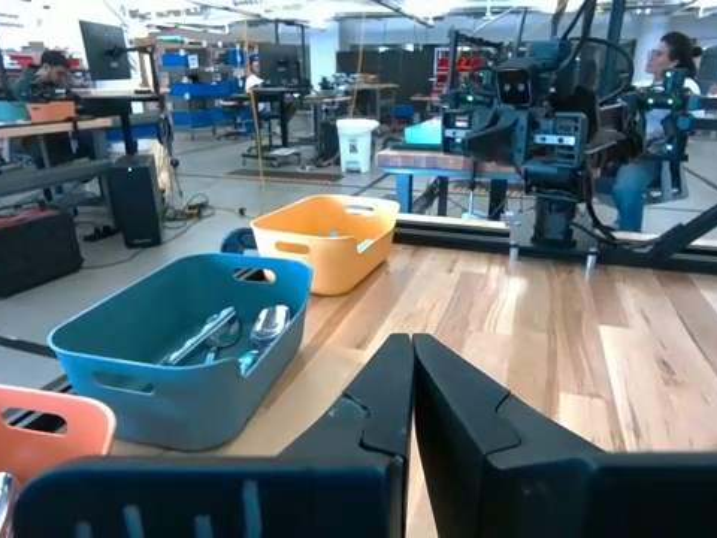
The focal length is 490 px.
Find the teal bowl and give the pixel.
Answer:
(194, 410)

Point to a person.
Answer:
[637, 177]

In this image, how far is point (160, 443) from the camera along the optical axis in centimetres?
34.2

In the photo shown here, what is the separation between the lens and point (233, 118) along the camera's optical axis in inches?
216.83

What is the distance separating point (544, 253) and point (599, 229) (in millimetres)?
100

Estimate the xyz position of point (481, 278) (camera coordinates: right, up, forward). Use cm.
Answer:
(16.5, -1.3, 64.3)

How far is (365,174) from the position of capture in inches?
203.88

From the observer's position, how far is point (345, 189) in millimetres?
4590

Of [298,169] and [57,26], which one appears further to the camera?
[298,169]

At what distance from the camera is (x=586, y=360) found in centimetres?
44.9

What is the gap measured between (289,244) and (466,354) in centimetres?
24.3

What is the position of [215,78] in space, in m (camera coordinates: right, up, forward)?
(-1.511, 2.023, 5.178)

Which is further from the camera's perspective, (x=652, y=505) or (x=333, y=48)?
(x=333, y=48)

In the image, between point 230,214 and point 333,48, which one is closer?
point 230,214

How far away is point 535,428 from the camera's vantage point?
0.207ft

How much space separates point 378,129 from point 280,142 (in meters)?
1.218

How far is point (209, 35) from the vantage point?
4805 mm

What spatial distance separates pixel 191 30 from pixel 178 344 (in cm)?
515.0

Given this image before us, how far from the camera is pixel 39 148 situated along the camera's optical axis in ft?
11.567
